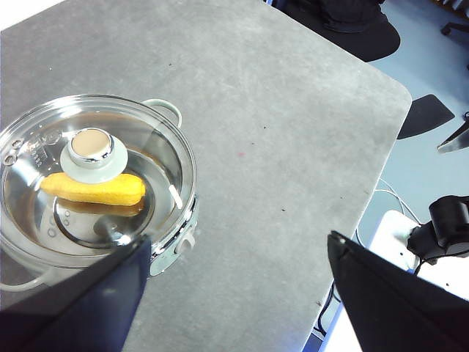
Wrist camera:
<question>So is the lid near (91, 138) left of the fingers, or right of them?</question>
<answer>left</answer>
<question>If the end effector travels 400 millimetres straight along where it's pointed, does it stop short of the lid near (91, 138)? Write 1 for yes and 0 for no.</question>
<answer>0</answer>
